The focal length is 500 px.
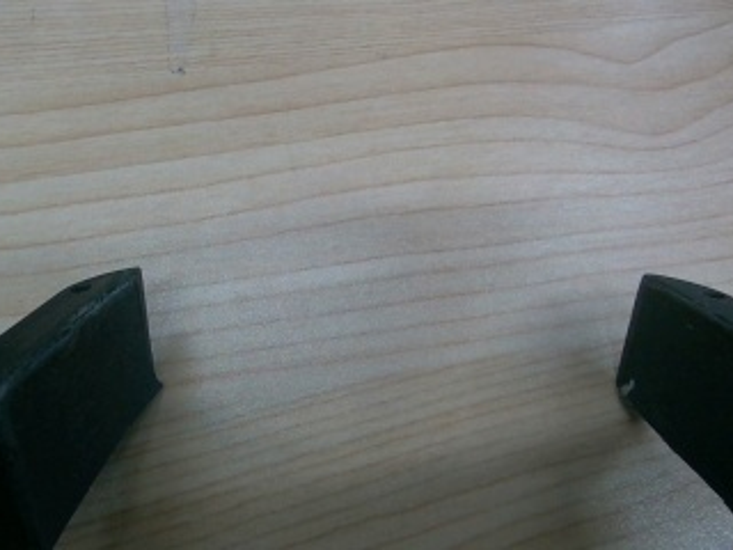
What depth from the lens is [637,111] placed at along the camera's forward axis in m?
0.131

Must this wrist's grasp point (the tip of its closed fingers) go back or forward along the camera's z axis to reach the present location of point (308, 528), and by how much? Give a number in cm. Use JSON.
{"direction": "back", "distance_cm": 2.9}

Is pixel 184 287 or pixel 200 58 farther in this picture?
pixel 200 58

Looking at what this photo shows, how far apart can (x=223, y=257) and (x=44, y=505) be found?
0.190 feet

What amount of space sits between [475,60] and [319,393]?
9.8cm

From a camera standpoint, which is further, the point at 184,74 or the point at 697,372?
the point at 184,74

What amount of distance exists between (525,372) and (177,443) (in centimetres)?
6.8

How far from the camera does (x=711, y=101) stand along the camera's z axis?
0.133 m

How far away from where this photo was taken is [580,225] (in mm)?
115

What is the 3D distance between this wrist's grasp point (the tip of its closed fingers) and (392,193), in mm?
27

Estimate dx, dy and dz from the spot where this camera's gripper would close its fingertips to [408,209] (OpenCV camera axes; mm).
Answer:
(6, -22, 0)

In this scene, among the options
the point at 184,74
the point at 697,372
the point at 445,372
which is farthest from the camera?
the point at 184,74

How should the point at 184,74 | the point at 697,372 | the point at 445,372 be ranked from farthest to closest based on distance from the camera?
the point at 184,74
the point at 445,372
the point at 697,372

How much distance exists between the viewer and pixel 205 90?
0.415 feet

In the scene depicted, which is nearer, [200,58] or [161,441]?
[161,441]

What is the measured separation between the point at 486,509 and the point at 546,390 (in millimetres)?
25

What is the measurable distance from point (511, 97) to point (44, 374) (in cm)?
12.0

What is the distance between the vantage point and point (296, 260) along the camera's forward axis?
10.7 cm

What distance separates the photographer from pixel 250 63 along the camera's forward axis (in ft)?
0.431

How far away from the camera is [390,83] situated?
5.14 inches

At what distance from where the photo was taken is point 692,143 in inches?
5.00

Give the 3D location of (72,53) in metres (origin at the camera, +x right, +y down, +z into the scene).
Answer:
(-0.080, -0.060, 0.130)

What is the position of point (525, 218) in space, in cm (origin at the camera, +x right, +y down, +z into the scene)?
(3.6, -1.3, 11.5)

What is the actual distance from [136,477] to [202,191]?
0.062 m

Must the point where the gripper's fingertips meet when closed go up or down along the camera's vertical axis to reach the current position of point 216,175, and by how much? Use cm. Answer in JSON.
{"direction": "up", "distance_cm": 3.1}

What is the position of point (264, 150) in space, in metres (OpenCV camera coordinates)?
(-0.025, -0.030, 0.119)

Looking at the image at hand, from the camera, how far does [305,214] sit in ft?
0.368
